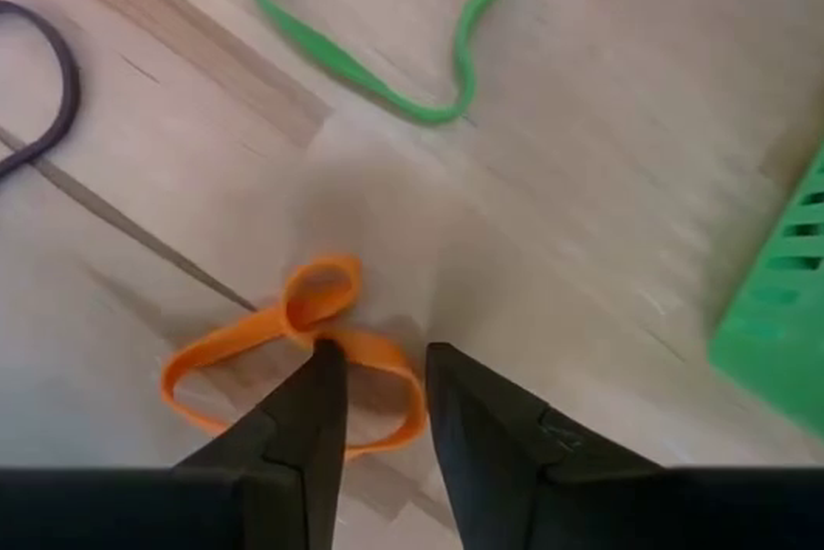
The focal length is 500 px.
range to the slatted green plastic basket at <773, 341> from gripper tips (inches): 2.8
